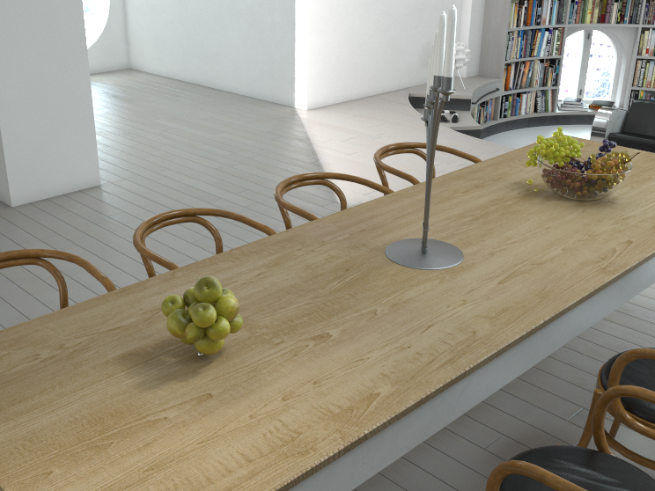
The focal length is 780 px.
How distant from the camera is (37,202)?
5398mm

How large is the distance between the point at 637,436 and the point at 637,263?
82cm

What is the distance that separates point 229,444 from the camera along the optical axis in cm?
171

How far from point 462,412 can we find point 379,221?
1.00m

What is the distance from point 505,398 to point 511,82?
7.27 metres

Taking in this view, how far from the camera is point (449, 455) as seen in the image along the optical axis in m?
2.96

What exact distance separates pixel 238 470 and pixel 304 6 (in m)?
6.69

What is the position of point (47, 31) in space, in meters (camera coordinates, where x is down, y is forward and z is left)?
(-1.44, 5.13, 1.88)

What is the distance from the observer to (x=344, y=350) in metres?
2.09

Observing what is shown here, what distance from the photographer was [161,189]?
570 centimetres

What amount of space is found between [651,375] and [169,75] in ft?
26.4

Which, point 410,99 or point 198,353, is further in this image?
point 410,99

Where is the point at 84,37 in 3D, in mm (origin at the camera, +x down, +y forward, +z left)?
(-1454, 5346, 1692)

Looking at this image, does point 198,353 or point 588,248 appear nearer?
point 198,353

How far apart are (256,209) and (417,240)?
8.85ft

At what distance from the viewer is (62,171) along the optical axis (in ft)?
18.1

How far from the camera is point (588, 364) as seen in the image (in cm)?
358

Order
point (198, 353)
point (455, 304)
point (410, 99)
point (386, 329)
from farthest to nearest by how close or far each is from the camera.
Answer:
point (410, 99), point (455, 304), point (386, 329), point (198, 353)

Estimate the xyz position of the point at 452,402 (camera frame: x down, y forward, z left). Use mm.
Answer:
(416, 2094, -331)

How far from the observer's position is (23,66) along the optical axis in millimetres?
5087

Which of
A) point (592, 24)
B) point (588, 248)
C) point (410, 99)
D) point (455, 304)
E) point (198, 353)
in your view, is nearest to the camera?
point (198, 353)

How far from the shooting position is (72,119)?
17.9 ft

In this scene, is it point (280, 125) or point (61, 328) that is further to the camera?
point (280, 125)
